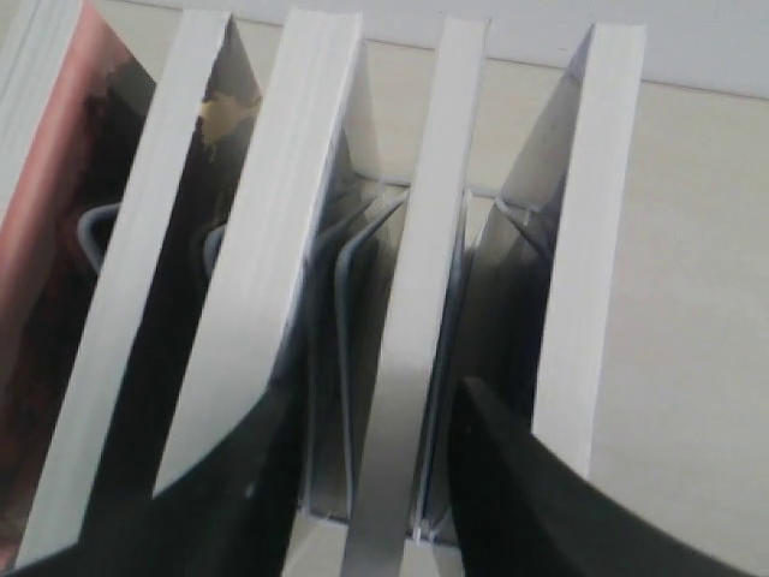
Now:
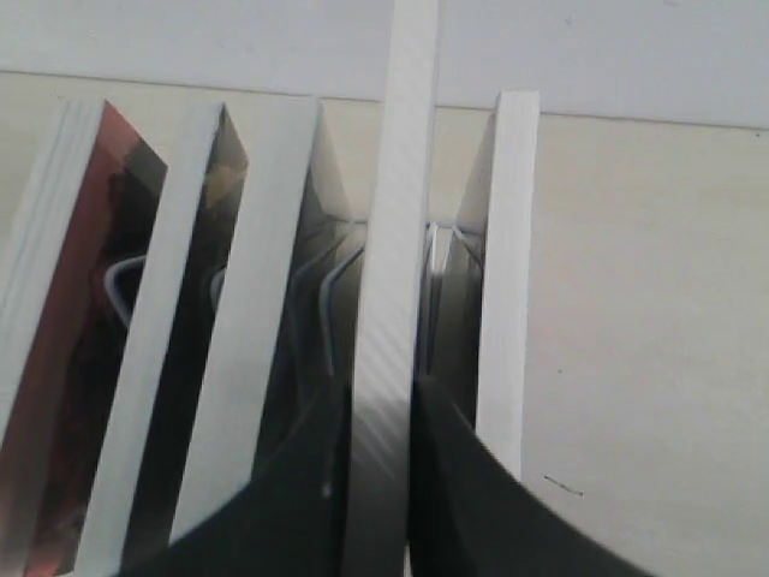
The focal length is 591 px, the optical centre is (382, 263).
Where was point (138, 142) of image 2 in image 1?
[126, 57]
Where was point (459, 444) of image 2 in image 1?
on the gripper
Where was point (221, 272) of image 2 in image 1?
[220, 229]
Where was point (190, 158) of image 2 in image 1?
[185, 79]
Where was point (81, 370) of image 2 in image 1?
[41, 335]
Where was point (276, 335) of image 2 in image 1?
[282, 315]
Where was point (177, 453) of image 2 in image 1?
[150, 449]
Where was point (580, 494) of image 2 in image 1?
hidden
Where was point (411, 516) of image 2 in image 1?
on the gripper
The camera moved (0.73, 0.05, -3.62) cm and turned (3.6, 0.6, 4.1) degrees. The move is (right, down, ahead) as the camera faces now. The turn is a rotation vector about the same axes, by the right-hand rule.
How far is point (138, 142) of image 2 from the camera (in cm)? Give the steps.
Match in image 1: (126, 57)
Lens distortion: small
Without the rotation = (126, 57) rotated by (-3.6, -0.6, -4.1) degrees = (111, 116)
Disparity in x = 111 - 138 = -27 px
Pixels from centre = 111 - 382 = -271 px
Depth = (focal length * move right - pixels from centre * move ahead) / disparity = (591 * 0.73 - (-271) * (-3.62)) / (-27) = (431.43 - 981.02) / (-27) = -549.59 / (-27) = 20.4 cm
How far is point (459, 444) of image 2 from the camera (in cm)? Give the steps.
Match in image 1: it moves with the camera, so can't triangulate
Depth ≈ 9.1 cm
